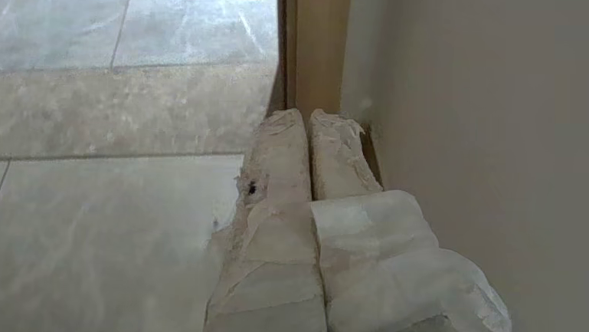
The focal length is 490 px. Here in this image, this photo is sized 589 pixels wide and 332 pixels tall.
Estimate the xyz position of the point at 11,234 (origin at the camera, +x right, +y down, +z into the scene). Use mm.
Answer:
(-487, 117, 819)

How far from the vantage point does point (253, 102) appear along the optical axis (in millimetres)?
1005

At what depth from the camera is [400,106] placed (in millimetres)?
684

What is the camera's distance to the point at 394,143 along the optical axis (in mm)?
733

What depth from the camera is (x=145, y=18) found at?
1.159 meters

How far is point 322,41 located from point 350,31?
0.041m

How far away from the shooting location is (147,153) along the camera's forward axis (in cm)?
92.4

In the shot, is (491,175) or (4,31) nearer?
(491,175)

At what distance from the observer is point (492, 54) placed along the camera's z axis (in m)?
0.411

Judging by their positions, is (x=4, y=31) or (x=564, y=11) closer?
(x=564, y=11)

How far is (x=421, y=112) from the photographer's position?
596mm

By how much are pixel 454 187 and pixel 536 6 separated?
210mm

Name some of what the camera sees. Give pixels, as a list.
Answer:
- thin whitish trash bag (460, 308)

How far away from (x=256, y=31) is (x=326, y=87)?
41.7cm

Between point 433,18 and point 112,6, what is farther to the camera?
point 112,6

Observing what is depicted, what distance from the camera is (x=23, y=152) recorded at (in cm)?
92.1

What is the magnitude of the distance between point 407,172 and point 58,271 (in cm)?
56.8

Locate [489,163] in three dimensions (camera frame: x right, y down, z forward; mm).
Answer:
(162, -2, 428)
